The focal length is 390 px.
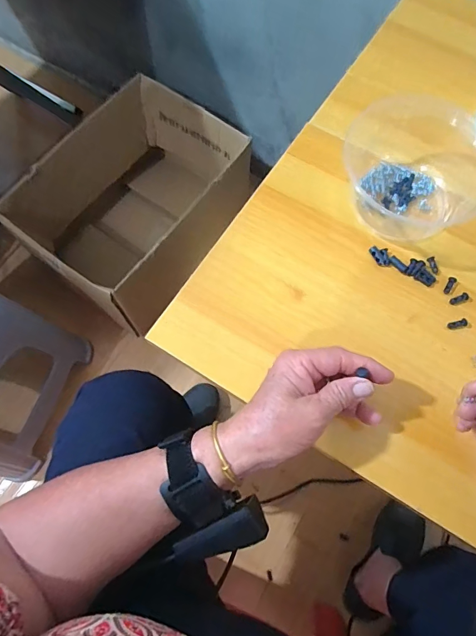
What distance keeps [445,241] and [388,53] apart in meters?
0.253

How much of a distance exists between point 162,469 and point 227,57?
77.0cm

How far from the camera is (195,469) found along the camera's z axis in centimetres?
26.4

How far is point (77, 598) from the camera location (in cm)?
26.9

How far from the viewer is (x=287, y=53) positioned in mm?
707

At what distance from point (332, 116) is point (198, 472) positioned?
1.266ft

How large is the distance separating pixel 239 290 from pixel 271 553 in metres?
0.560

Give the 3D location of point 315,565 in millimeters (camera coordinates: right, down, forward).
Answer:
(140, 446, 678)

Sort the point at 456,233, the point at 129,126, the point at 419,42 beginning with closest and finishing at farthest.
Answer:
the point at 456,233 < the point at 419,42 < the point at 129,126

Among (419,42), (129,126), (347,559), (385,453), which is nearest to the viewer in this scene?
(385,453)

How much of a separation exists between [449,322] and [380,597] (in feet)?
1.630

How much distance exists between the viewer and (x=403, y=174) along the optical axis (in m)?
0.396

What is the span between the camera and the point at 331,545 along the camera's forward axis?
27.28 inches

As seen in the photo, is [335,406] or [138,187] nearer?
[335,406]

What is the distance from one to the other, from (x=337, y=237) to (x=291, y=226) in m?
0.045

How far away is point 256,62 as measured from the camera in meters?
0.738

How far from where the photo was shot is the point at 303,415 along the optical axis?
0.831 ft

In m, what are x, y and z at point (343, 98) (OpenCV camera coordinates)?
(0.116, -0.240, 0.441)

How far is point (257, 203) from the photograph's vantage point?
38.9 cm

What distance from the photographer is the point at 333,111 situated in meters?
0.433

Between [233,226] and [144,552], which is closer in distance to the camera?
[144,552]

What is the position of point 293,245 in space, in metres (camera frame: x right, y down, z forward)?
(0.053, -0.068, 0.374)

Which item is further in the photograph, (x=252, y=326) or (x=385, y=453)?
(x=252, y=326)
